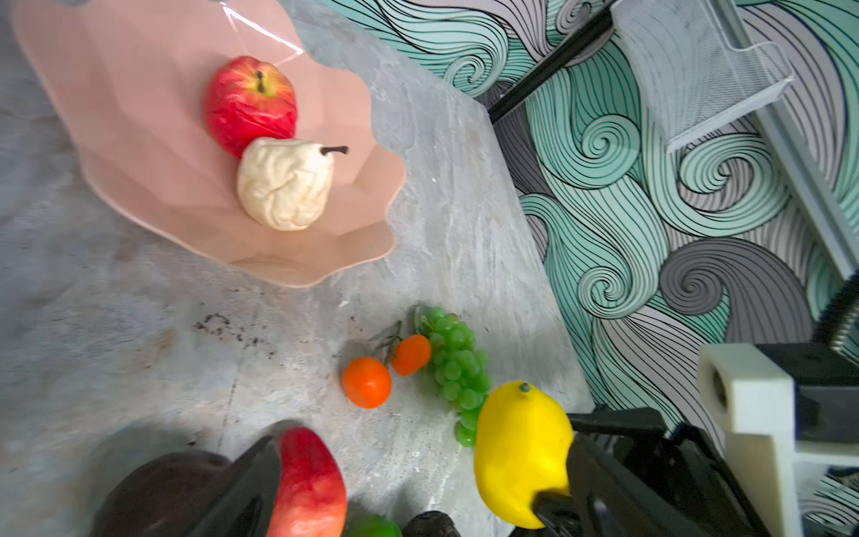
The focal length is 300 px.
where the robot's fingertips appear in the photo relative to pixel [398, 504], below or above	above
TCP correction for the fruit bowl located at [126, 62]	left 198 mm, up 118 mm
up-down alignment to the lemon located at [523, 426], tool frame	down 63 mm
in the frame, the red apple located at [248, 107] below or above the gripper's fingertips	above
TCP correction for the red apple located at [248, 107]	left 125 mm, up 92 mm
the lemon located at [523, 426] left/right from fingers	right 59 mm
